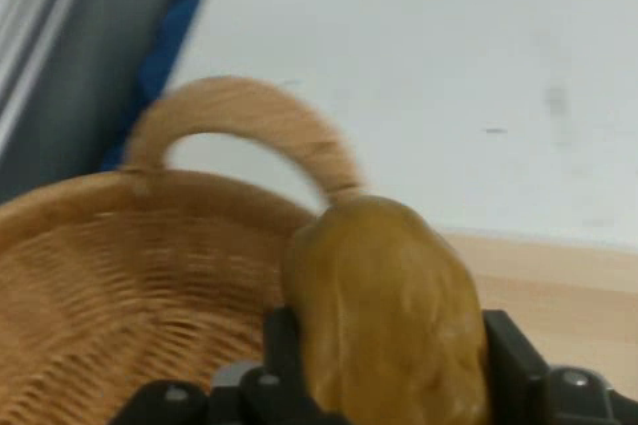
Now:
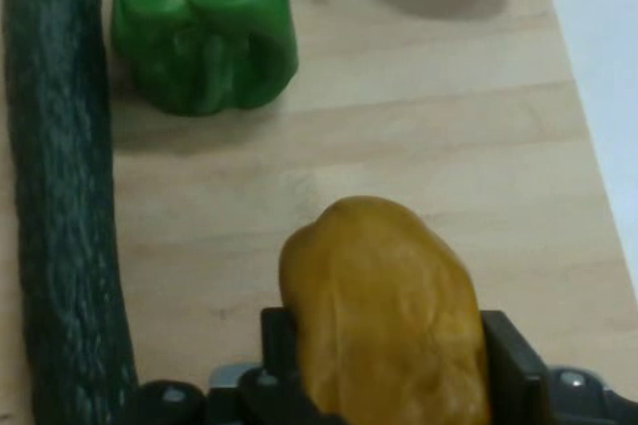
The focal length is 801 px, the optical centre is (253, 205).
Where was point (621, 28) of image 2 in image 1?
out of view
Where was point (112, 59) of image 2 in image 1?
out of view
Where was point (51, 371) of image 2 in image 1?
out of view
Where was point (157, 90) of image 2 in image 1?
out of view
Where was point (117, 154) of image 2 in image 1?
out of view
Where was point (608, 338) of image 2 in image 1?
out of view
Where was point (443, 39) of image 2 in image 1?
out of view
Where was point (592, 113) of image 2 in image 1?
out of view
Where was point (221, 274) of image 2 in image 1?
out of view
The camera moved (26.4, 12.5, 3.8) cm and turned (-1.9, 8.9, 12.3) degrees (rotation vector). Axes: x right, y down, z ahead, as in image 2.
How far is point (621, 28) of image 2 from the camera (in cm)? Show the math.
Match in image 1: out of view, so can't triangulate
Depth ~ 33.2 cm
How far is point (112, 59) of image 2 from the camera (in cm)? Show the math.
Match in image 1: out of view, so can't triangulate
Depth ~ 33.3 cm
